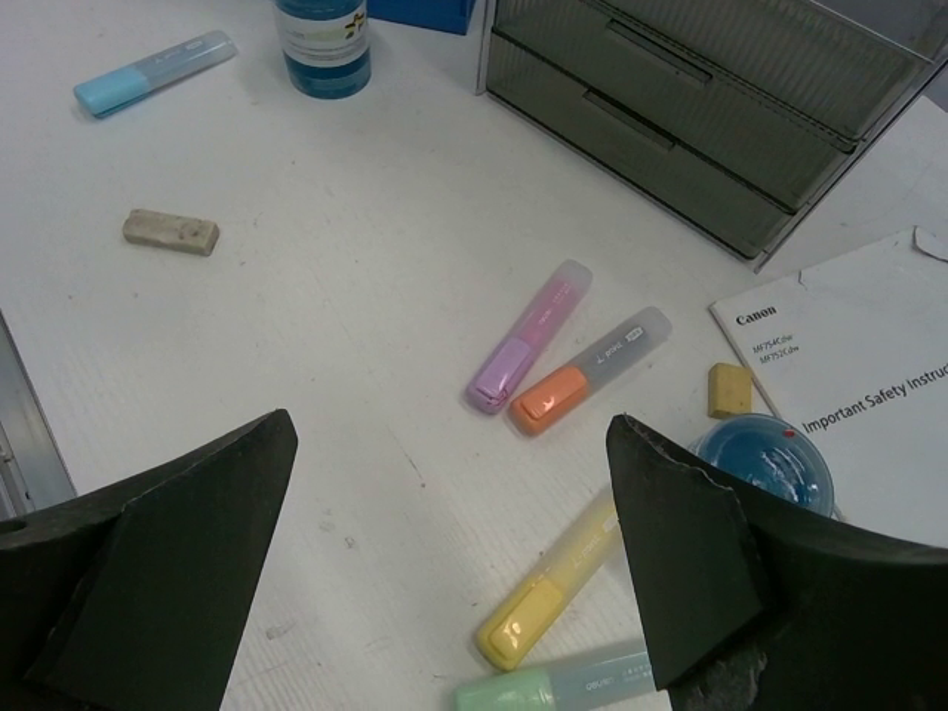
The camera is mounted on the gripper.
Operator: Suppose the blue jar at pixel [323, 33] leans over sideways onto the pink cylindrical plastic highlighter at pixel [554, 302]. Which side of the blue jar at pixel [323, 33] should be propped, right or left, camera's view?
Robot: right
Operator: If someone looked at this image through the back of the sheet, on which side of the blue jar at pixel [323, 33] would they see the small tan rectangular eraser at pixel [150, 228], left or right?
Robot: right
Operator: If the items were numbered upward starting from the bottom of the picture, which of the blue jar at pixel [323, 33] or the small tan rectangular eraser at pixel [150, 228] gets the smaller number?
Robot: the small tan rectangular eraser
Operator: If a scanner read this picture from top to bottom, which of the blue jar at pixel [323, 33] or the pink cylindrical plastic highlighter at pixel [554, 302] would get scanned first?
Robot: the blue jar
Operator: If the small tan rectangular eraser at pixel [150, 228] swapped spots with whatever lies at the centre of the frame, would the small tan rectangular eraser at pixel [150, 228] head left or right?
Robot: right
